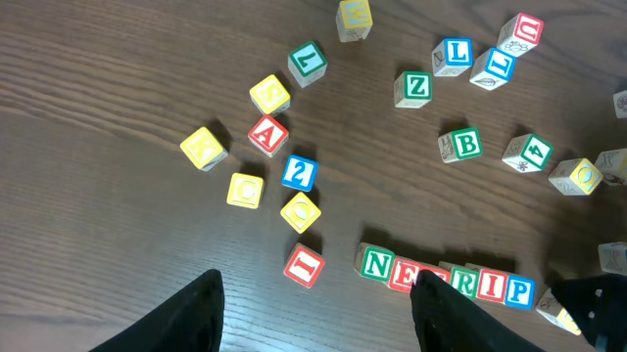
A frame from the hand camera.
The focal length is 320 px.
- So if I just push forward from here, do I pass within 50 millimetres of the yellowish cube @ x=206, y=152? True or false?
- False
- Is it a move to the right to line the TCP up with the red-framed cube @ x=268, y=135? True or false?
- False
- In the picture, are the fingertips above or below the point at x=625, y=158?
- Below
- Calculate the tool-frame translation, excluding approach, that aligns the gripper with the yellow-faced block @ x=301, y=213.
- 14 millimetres to the left; 95 millimetres down
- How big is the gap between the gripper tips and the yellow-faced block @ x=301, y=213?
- ~212 millimetres
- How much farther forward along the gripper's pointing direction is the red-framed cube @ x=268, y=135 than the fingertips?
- ~224 millimetres
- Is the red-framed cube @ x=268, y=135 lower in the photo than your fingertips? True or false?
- False
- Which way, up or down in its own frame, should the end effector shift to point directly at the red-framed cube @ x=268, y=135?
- Down
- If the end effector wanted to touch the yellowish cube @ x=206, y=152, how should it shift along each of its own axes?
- 104 millimetres to the left; 40 millimetres down; 211 millimetres forward
